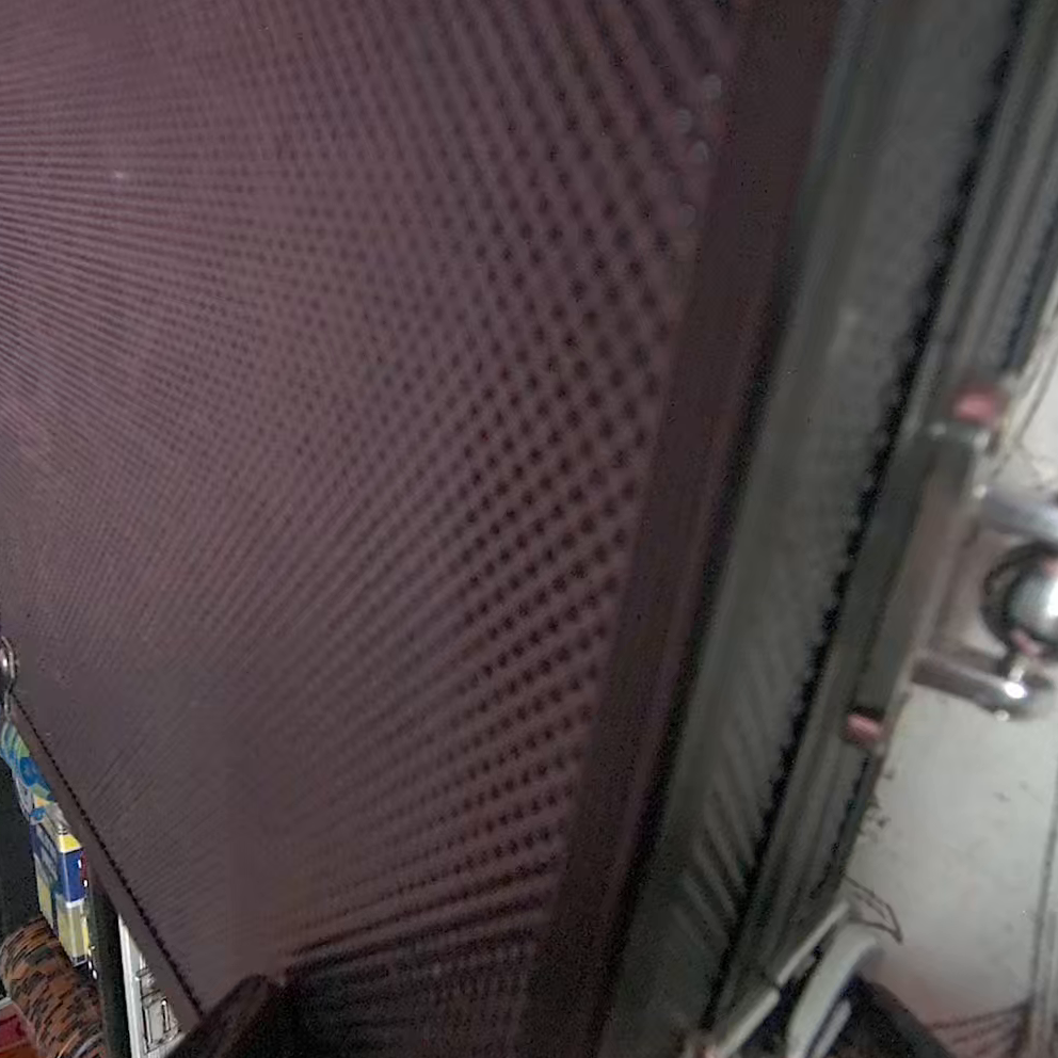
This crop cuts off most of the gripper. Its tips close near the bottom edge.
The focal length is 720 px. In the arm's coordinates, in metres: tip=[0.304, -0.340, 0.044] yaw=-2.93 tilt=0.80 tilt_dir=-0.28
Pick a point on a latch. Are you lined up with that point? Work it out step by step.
Latch: pixel (803, 1013)
Where the gripper would land if lowered vertically: (567, 1021)
Gap right in the picture ≈ 0.030 m
Gap up in the picture ≈ 0.011 m
Picture right, in the arm's axes = (cos(yaw), sin(yaw)) = (cos(-2.93), sin(-2.93)) = (-0.978, -0.210)
Picture up, in the arm's axes = (-sin(yaw), cos(yaw)) = (0.210, -0.978)
Move = gap right · picture right + gap up · picture up = 0.030 · (-0.978, -0.210) + 0.011 · (0.210, -0.978) = (-0.027, -0.017) m
Goal = tip + move = (0.304, -0.340) + (-0.027, -0.017) = (0.277, -0.357) m
Distance to move = √((-0.027)² + (-0.017)²) = 0.032 m
Lined up (within 0.02 m)? 0.032 ≥ 0.02, so no
